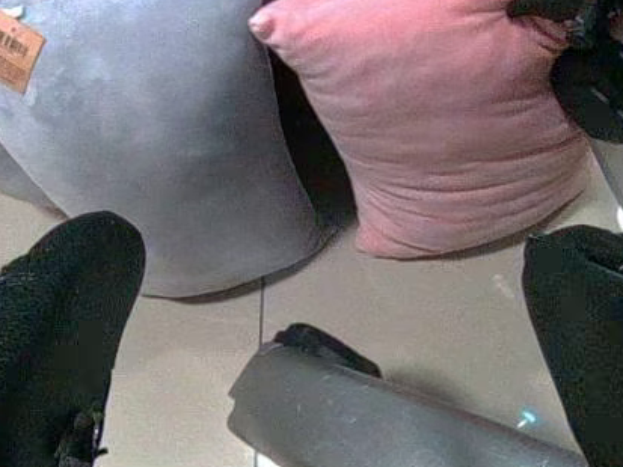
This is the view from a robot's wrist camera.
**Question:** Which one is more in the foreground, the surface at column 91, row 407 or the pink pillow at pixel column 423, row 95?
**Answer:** The surface at column 91, row 407

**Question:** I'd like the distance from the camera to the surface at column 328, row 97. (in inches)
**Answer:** 18.5 inches

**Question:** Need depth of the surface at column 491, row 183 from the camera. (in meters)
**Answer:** 0.560 meters

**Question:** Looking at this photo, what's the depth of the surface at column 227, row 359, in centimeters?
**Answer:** 72.5 centimeters

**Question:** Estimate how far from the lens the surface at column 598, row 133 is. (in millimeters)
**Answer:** 468 millimeters

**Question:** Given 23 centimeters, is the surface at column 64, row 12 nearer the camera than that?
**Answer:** Nope

